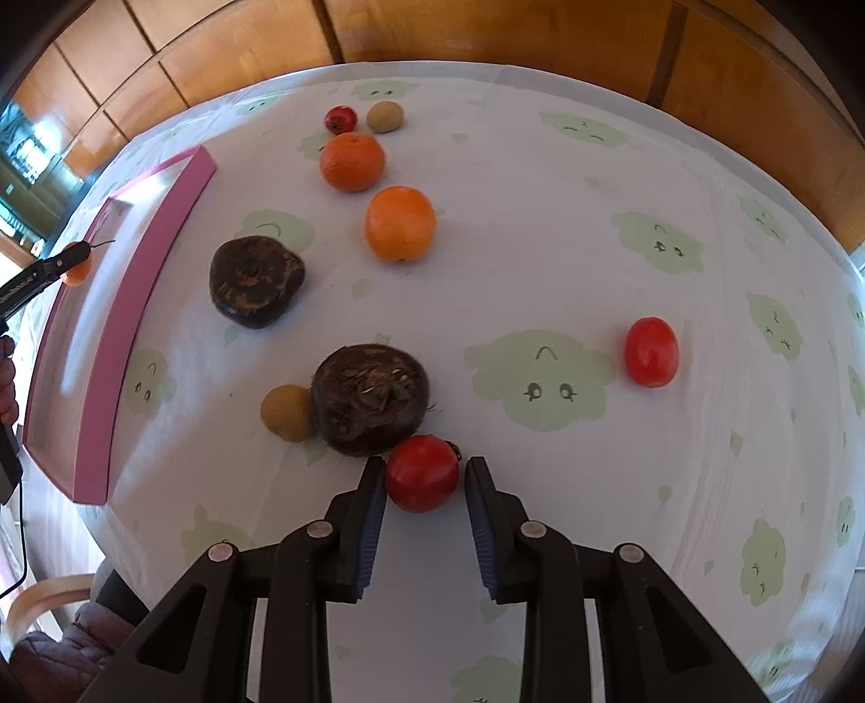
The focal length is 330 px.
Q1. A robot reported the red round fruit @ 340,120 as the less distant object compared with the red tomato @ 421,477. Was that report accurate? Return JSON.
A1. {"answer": "no"}

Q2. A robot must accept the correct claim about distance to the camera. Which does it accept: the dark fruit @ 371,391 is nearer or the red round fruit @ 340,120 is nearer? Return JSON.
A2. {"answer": "the dark fruit is nearer"}

